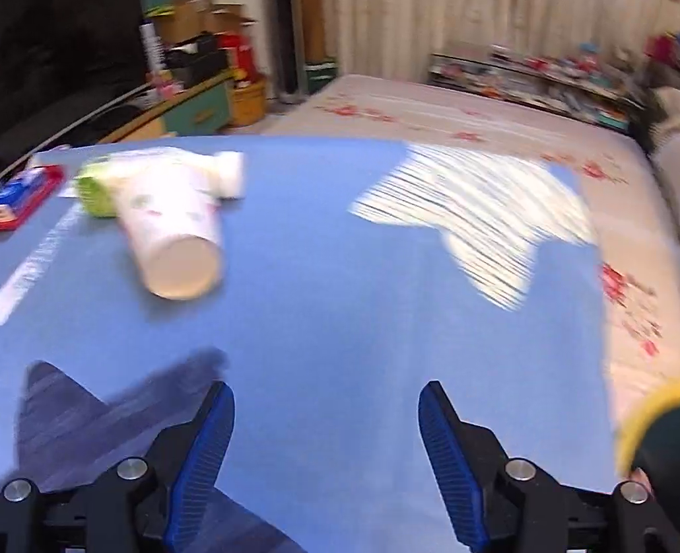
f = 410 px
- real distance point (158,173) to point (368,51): 106.6 in
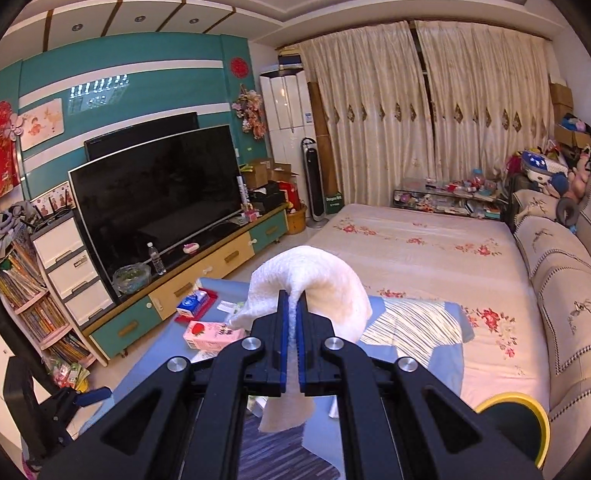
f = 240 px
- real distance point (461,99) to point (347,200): 77.2 in
